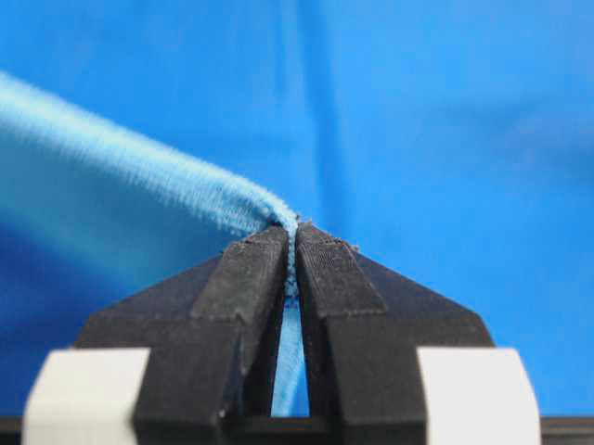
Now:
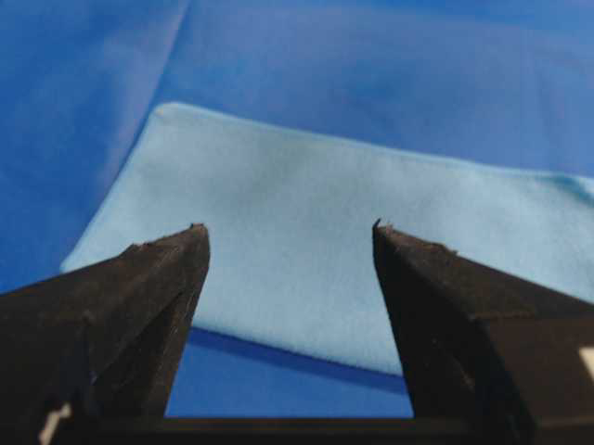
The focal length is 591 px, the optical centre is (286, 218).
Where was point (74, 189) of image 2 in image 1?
out of view
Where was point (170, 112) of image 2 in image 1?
out of view
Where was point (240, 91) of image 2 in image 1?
out of view
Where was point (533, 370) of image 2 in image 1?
on the gripper
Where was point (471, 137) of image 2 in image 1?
[206, 36]
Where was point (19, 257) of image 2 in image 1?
out of view
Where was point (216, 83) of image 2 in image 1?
out of view
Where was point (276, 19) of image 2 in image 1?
out of view
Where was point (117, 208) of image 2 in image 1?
out of view
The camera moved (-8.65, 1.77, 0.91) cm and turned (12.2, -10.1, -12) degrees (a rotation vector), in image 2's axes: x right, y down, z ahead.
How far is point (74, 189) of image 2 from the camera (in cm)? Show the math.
Same point in image 1: out of view, so can't triangulate
Depth ~ 35.9 cm
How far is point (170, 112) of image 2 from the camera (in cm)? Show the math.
Same point in image 1: out of view, so can't triangulate
Depth ~ 39.7 cm
